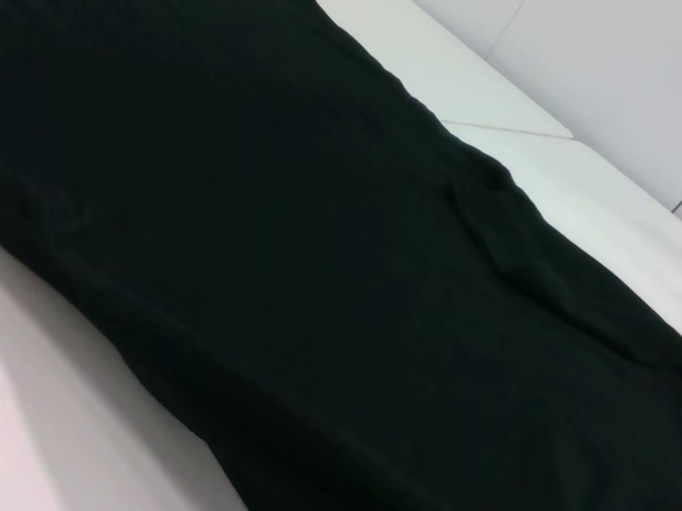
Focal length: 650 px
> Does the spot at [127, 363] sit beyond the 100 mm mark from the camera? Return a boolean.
True
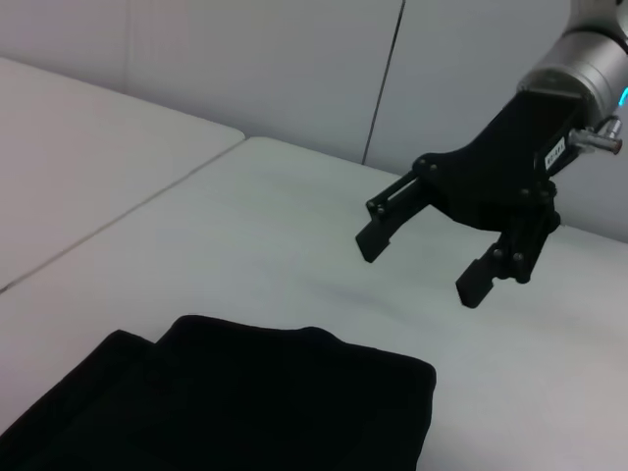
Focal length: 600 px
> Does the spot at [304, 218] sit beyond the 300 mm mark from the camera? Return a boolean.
True
